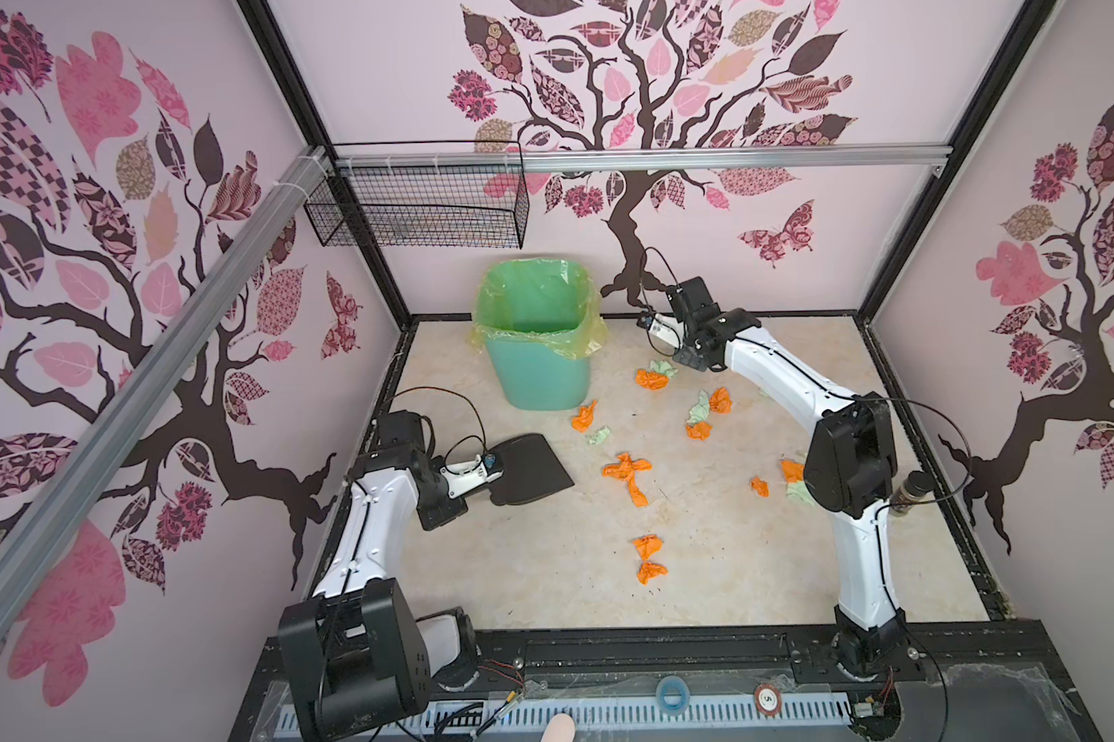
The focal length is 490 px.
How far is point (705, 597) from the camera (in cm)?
82.2
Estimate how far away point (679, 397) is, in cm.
107.6
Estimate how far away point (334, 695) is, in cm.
40.9
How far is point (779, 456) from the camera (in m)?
0.99
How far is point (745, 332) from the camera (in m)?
0.68
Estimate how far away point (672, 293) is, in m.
0.78
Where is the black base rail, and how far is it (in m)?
(521, 670), 0.746 m
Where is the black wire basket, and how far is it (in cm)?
(486, 207), 81.9 cm
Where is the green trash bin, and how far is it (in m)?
(539, 320), 1.029 m
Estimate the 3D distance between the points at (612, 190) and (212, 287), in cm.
70.0
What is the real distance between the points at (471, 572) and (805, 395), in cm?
63.9
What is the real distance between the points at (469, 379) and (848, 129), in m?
0.93
